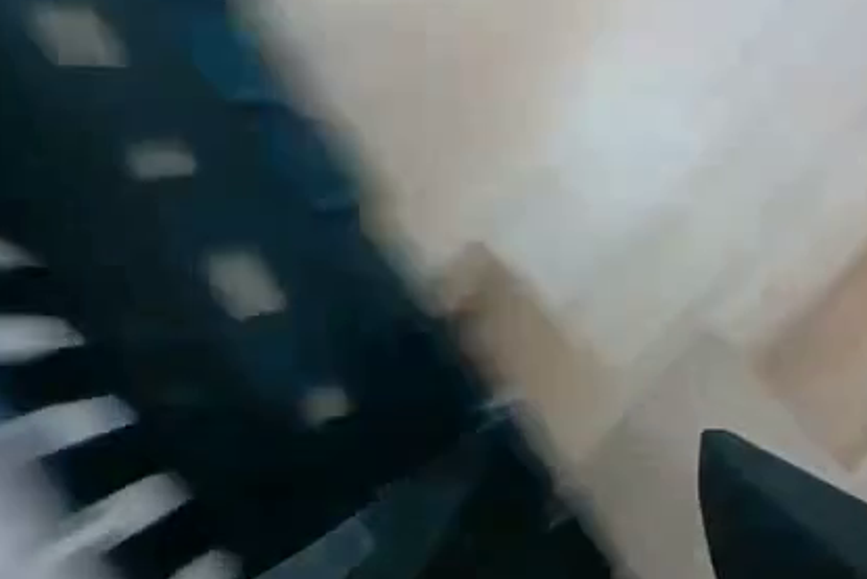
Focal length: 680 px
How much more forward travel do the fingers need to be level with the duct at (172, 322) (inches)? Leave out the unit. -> 0.4
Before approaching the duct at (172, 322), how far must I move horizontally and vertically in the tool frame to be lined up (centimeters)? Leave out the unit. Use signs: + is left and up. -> [7.0, 2.1]
